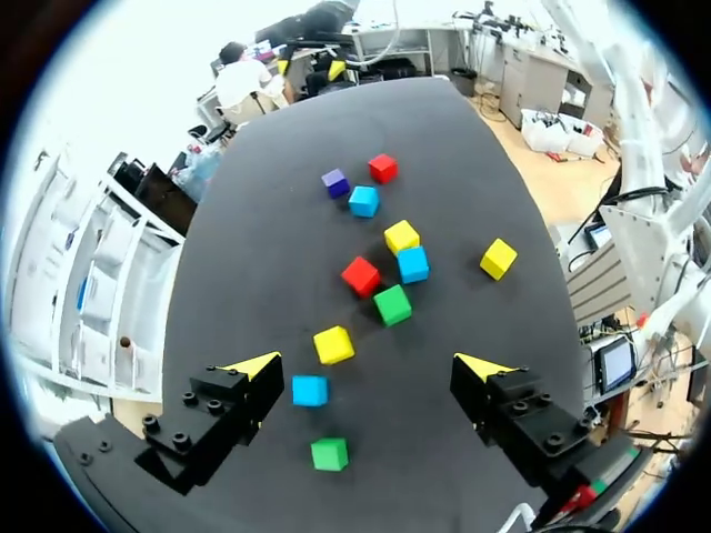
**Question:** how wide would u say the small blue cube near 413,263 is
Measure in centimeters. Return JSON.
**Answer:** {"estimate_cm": 3.2}

